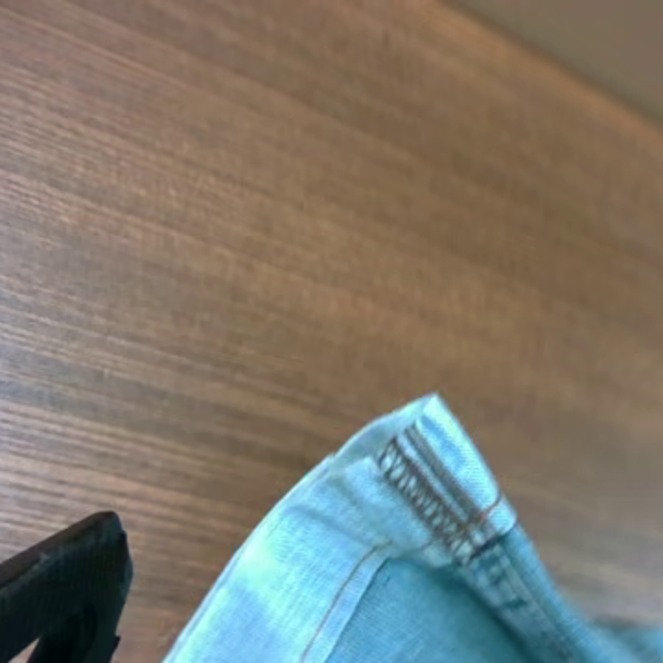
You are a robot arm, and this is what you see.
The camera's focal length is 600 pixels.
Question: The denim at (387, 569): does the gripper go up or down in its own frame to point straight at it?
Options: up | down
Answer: down

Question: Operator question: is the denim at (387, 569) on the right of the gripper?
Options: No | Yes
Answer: No

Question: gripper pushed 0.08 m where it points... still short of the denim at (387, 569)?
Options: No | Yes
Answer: No

